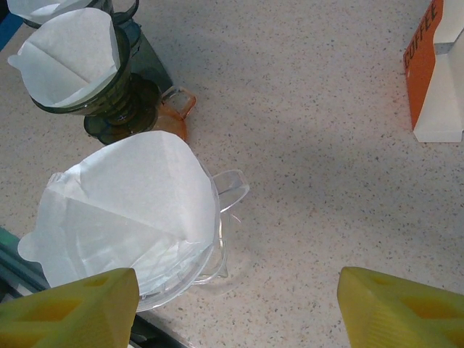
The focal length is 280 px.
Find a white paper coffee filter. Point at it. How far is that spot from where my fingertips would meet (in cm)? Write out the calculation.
Where the fingertips would meet: pixel (237, 282), depth ≈ 9.3 cm
White paper coffee filter: pixel (124, 204), depth ≈ 19.0 cm
Ahead = object depth - fingertip depth = 19.0 - 9.3 = 9.7 cm
Right of the fingertips ≈ -7.4 cm
Down from the fingertips ≈ -1.6 cm
Total distance = √(ahead² + right² + down²) = √(9.7² + (-7.4)² + (-1.6)²) = 12.3 cm
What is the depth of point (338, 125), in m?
0.37
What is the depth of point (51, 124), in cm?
46.7
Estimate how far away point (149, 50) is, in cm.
38.7
